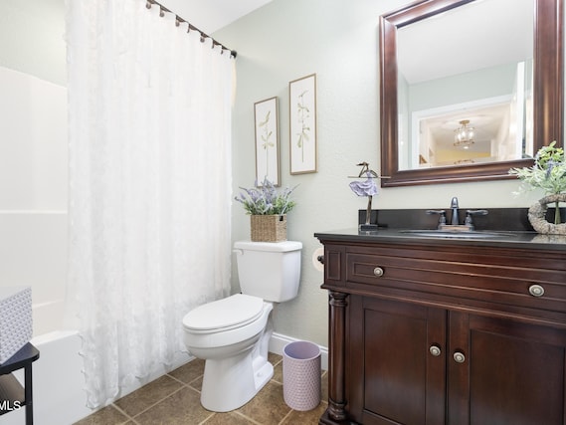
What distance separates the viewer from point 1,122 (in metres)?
1.81

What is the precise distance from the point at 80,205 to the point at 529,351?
6.17 feet

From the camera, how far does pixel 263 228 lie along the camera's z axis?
1856 millimetres

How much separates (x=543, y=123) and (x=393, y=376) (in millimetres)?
1243

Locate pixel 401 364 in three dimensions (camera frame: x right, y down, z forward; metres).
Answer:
(0.46, 0.59, 1.08)

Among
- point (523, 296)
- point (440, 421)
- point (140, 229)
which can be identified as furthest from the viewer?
point (140, 229)

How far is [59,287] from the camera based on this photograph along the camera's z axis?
209 centimetres

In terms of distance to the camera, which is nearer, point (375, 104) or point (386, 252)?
point (386, 252)

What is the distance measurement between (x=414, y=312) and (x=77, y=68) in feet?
6.17

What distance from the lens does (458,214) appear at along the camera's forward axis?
1353 mm

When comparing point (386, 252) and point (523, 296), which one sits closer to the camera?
point (523, 296)

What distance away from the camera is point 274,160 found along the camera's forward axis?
80.2 inches

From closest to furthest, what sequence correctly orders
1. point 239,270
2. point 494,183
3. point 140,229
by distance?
1. point 494,183
2. point 140,229
3. point 239,270

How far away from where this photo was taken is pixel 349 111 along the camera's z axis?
171cm

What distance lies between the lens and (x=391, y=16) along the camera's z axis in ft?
5.01

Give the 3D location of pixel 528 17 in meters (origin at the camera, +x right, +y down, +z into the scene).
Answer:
(1.09, -0.87, 1.23)

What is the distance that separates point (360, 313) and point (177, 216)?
1.24 metres

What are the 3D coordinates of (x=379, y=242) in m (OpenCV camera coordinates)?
(0.38, 0.12, 1.09)

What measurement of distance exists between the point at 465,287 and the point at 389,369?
1.50 feet

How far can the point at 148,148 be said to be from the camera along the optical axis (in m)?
1.64

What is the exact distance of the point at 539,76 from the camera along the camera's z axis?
120 cm

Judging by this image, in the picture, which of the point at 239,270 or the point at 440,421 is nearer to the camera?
the point at 440,421

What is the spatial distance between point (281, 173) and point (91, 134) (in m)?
1.14
